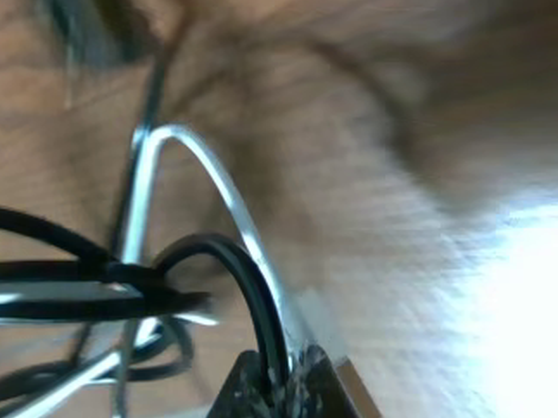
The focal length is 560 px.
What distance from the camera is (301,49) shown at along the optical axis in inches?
5.05

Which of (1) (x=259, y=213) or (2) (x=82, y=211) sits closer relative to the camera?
(1) (x=259, y=213)

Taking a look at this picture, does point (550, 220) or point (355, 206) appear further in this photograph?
point (355, 206)

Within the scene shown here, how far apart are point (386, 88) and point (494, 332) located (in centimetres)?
6.0

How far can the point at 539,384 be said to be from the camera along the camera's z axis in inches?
4.96

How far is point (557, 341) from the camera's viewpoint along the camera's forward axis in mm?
120

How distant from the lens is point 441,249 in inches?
5.02

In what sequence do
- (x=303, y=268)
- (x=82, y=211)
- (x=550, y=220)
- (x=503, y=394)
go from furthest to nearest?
1. (x=82, y=211)
2. (x=303, y=268)
3. (x=503, y=394)
4. (x=550, y=220)

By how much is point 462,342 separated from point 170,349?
0.355ft

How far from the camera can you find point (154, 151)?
0.168m

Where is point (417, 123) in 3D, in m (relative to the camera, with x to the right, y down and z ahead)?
(0.029, -0.018, 0.119)

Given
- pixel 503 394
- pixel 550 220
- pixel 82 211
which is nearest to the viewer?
pixel 550 220

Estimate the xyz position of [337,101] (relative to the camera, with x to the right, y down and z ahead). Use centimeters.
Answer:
(1.3, -2.5, 12.8)

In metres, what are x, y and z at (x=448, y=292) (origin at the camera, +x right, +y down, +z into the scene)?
(0.039, 0.019, 0.130)

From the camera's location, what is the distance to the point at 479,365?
0.436 ft

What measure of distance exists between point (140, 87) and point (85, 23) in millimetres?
26

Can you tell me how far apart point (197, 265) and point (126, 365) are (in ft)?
0.204

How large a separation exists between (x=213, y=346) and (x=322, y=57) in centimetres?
10.5

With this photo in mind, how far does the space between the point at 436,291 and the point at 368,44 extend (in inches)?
2.30

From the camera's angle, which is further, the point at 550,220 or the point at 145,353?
the point at 145,353

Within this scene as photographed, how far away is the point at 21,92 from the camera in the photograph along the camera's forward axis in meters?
0.196

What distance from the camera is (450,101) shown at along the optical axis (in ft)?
0.373

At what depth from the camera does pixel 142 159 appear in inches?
6.78
